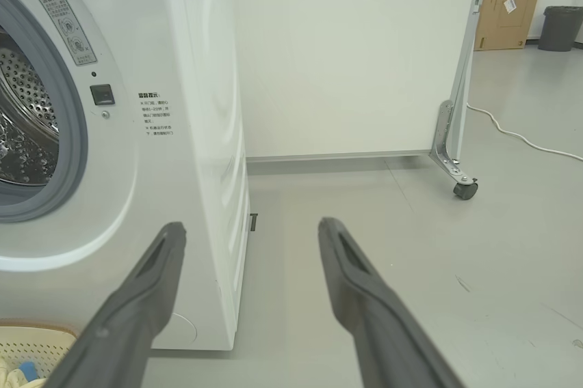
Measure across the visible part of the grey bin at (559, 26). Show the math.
True span ≈ 23.8 cm
Edge pixels: (544, 24), (578, 30)
Apparent span = √((578 - 544)² + (30 - 24)²) = 35 px
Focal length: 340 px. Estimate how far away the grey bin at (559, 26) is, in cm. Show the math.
Depth = focal length × true span / apparent span = 340 × 23.8 / 35 = 231.2 cm
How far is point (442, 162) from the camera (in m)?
0.970
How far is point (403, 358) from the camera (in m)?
0.067
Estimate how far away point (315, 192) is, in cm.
101.3
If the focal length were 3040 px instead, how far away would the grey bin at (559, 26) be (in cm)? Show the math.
Depth = focal length × true span / apparent span = 3040 × 23.8 / 35 = 2067.2 cm
